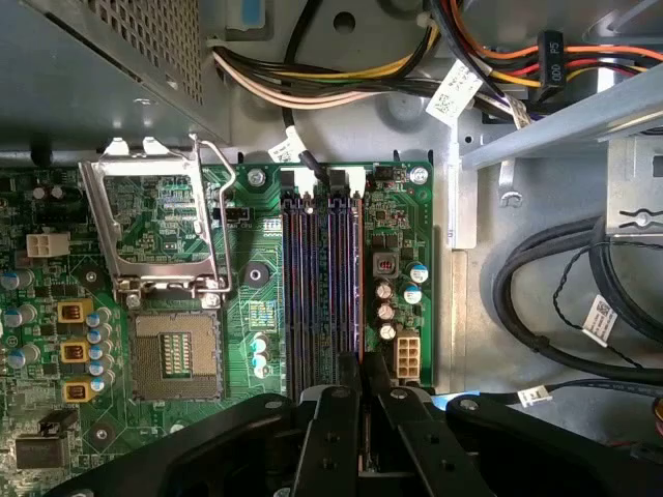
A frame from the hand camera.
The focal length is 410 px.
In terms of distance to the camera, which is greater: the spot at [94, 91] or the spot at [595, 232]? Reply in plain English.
For the spot at [94, 91] versus the spot at [595, 232], the deeper object is the spot at [595, 232].
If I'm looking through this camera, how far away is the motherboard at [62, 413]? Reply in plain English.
The camera is separated from the motherboard at [62, 413] by 18.8 cm.
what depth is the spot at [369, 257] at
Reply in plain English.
The image puts the spot at [369, 257] at a depth of 18.1 cm.
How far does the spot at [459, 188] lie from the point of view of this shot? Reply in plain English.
Seen from the camera, the spot at [459, 188] lies at a depth of 18.8 cm.
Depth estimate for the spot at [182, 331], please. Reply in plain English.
From where the picture was taken, the spot at [182, 331] is about 18.6 cm away.
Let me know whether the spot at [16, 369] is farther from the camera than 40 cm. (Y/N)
N.
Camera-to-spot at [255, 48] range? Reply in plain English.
From the lens, the spot at [255, 48] is about 18.6 cm away.
